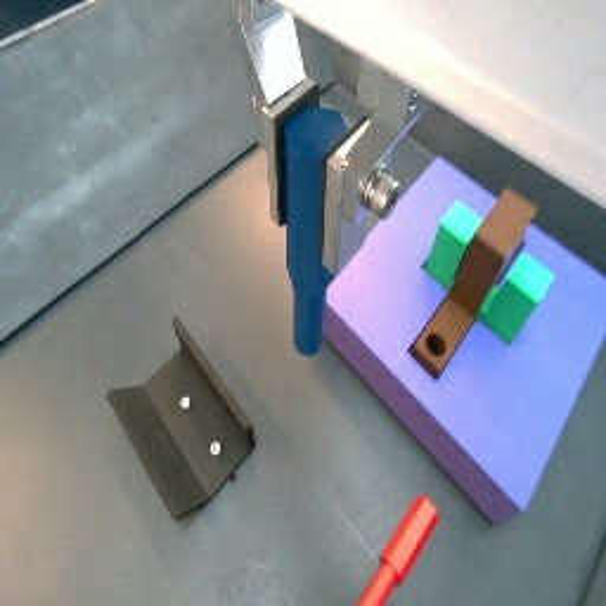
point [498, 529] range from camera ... 33.7 centimetres
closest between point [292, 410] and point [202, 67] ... point [292, 410]
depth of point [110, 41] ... 46.4 centimetres
